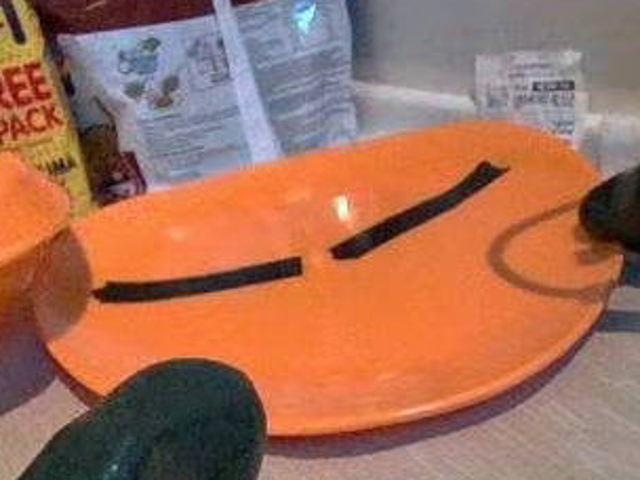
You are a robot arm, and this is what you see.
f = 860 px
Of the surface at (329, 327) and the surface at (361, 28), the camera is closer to the surface at (329, 327).
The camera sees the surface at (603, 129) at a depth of 391 millimetres.
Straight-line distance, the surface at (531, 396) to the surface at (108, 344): 154 millimetres.
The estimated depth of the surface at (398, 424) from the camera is 251 millimetres.
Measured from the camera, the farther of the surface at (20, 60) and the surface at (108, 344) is the surface at (20, 60).
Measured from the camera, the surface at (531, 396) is 251 millimetres away.
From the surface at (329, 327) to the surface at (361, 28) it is 287 millimetres.
